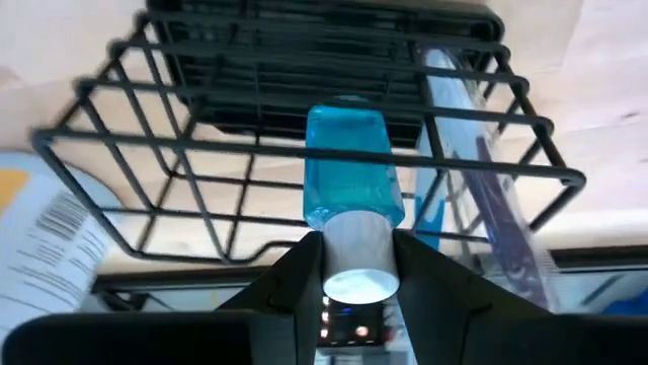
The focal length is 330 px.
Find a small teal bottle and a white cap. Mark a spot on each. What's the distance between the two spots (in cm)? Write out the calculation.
Small teal bottle: pixel (354, 209), depth ≈ 10.5 cm
White cap: pixel (360, 274), depth ≈ 9.1 cm
Offset across the image ≈ 1.7 cm
Depth offset = 10.5 − 9.1 = 1.4 cm
Distance = √(offset across the image² + depth offset²) = √(1.7² + 1.4²) = 2.2 cm
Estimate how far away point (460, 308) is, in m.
0.06
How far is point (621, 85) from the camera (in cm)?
18.1
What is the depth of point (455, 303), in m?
0.06
